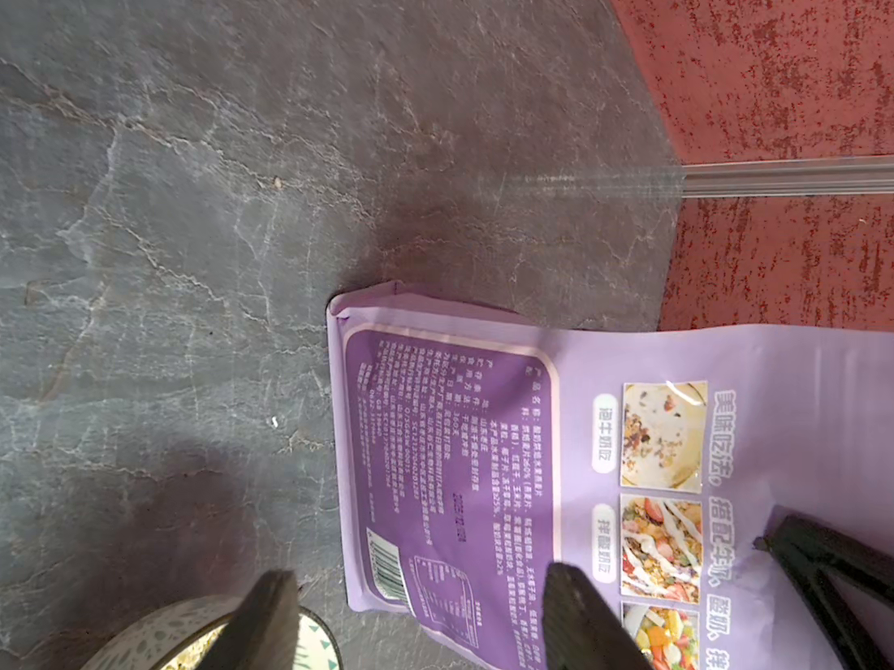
Say the move that gets the fingers lined up with the bowl at pixel (119, 669). In inches, please.

3.5 in to the left / 3.1 in down

Ignoring left-right and up-down, how far ahead of the fingers along the gripper's pointing direction is the pouch at pixel (448, 443) in inches?

4.7 in

How much further along its pointing direction must the tool tip go to reach the level of the bowl at pixel (119, 669) in inches?

1.3 in

Which direction and how far sideways to align the fingertips with the pouch at pixel (448, 443) in inches?

0.5 in to the right

